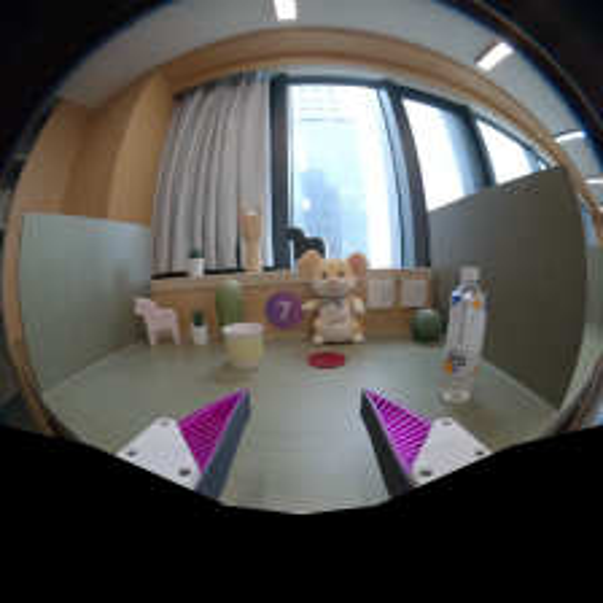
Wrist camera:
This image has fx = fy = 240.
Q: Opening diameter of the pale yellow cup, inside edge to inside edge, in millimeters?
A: 87
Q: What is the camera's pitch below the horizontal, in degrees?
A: 9
